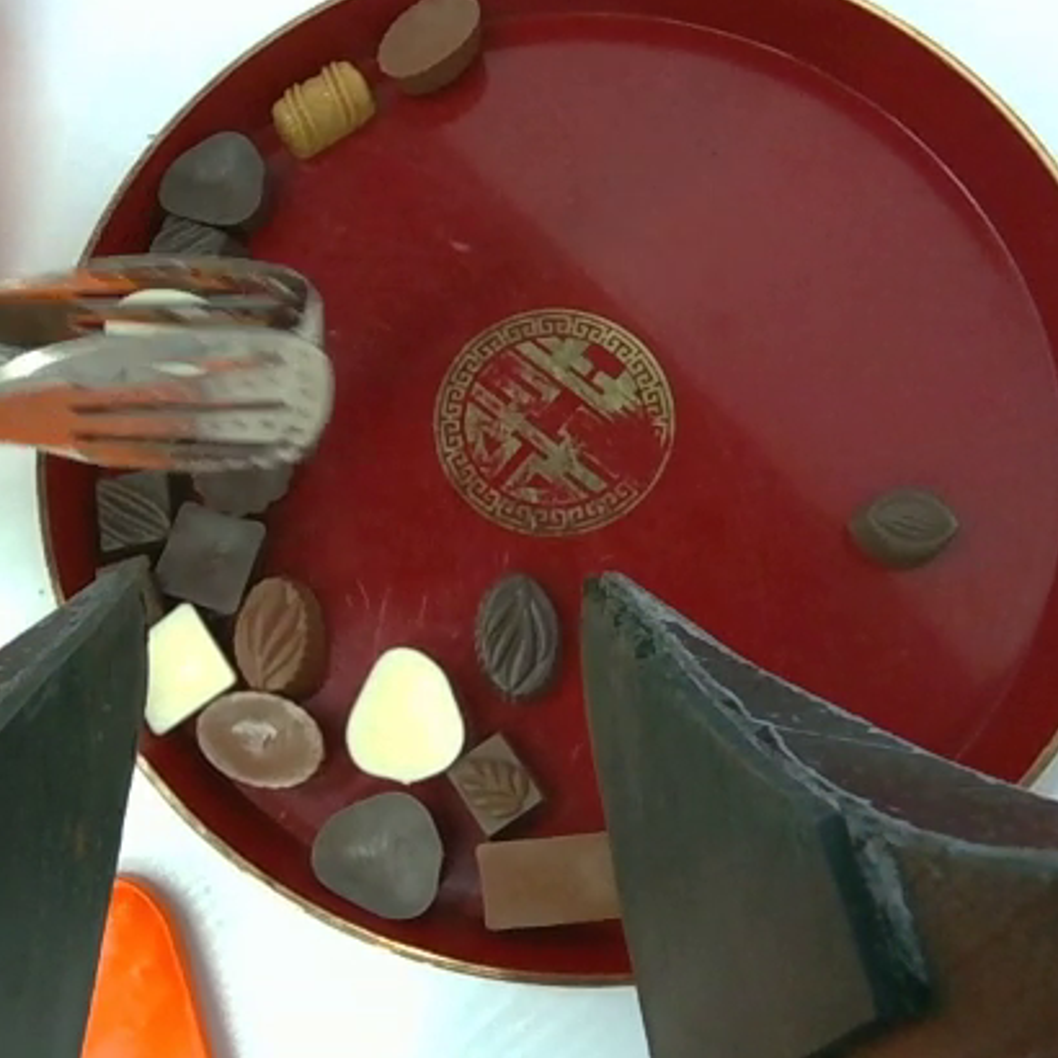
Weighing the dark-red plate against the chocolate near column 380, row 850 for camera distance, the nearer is the chocolate.
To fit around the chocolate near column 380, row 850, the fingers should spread 3 centimetres.
